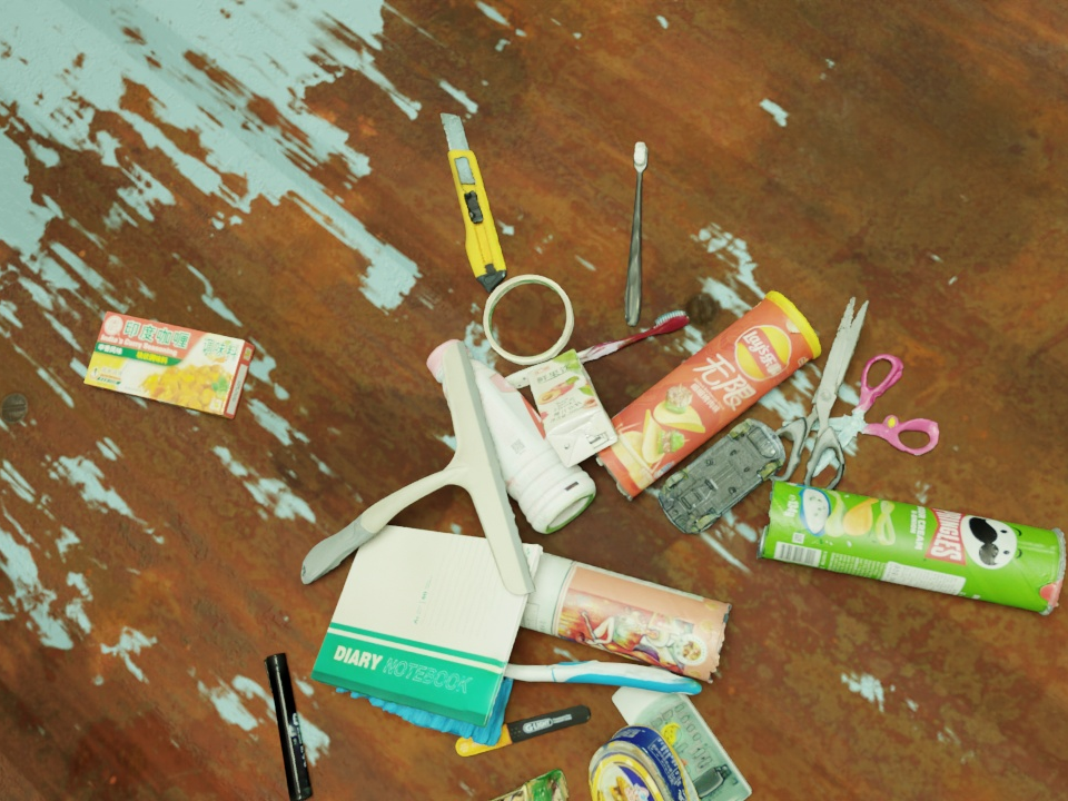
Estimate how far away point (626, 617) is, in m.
0.85
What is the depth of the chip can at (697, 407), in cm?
90.1
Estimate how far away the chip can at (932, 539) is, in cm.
85.0
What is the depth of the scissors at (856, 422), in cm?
90.4
